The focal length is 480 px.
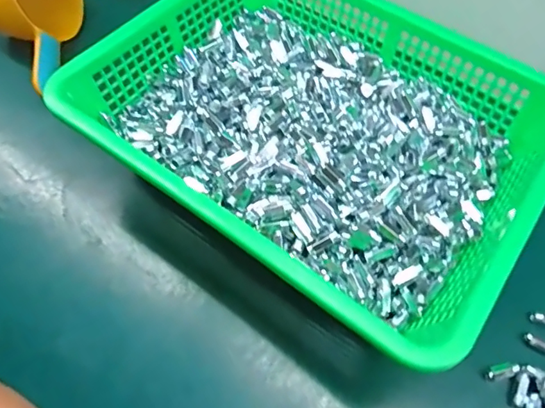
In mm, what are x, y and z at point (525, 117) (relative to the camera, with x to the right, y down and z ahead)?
(245, -84, 444)

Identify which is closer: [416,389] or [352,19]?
[416,389]

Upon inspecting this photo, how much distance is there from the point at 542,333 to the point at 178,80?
421mm

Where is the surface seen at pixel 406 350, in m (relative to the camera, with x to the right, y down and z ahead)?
(0.088, 0.095, 0.312)

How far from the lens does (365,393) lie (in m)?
0.403

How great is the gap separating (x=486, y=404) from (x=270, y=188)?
0.830ft

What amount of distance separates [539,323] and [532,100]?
20.6cm

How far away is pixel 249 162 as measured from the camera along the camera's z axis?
0.429 metres

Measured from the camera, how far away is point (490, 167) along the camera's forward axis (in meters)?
0.464

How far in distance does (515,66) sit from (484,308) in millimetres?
244

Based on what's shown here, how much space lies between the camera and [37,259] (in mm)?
467

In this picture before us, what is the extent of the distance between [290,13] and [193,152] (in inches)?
8.48

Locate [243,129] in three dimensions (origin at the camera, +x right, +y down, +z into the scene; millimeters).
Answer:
(-27, -73, 464)

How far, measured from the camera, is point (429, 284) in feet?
1.306

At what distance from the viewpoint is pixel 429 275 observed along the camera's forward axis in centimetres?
40.2

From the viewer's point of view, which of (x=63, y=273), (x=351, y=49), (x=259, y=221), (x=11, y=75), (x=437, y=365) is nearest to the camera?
(x=437, y=365)

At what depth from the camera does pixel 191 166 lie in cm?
46.0

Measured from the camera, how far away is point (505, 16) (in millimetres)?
501

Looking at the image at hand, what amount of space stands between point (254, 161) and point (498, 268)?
0.718 feet

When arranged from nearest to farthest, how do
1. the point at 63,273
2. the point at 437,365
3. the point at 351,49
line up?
1. the point at 437,365
2. the point at 63,273
3. the point at 351,49

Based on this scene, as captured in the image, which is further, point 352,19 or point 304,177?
point 352,19

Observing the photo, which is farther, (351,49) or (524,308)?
(351,49)

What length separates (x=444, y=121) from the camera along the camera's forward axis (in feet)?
1.552
